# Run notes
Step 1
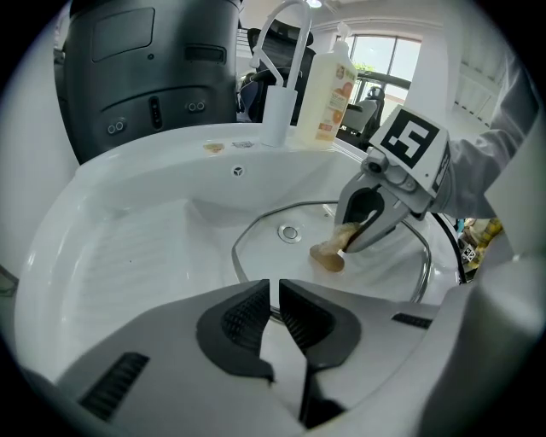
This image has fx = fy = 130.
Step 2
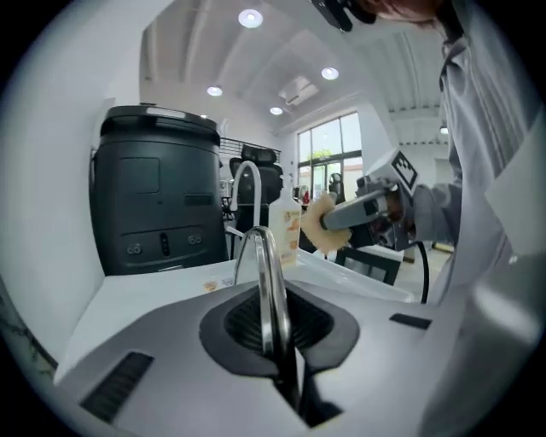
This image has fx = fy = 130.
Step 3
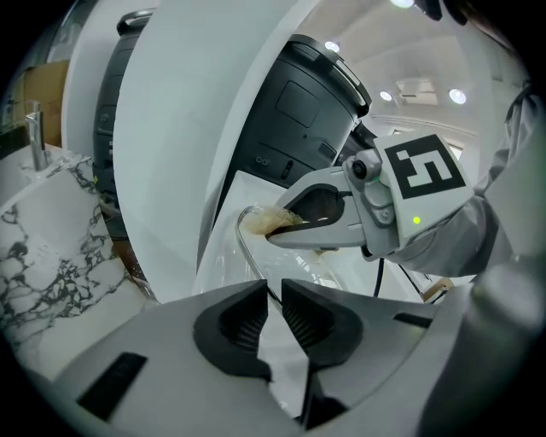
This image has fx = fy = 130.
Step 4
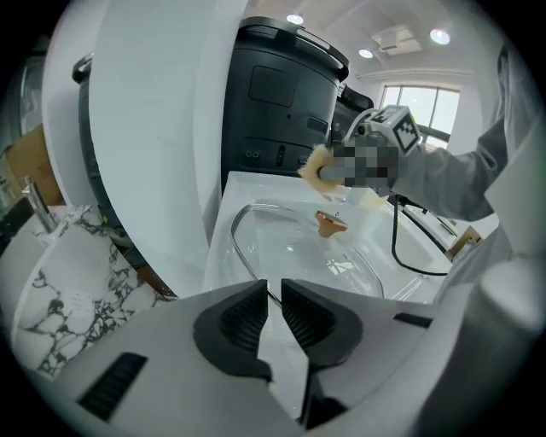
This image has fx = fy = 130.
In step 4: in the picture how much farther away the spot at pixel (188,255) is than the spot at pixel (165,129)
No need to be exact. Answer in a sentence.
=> With the spot at pixel (165,129) set to zero depth, the spot at pixel (188,255) sits at 15 cm.
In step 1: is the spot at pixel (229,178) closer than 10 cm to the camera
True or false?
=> False
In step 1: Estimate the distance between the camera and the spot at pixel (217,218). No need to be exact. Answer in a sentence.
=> Relative to the camera, the spot at pixel (217,218) sits at a depth of 25 cm.
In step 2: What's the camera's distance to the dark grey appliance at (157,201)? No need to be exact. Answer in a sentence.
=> The estimated depth of the dark grey appliance at (157,201) from the camera is 36 cm.
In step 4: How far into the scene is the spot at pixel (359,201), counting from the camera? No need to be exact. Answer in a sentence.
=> The camera is separated from the spot at pixel (359,201) by 42 cm.
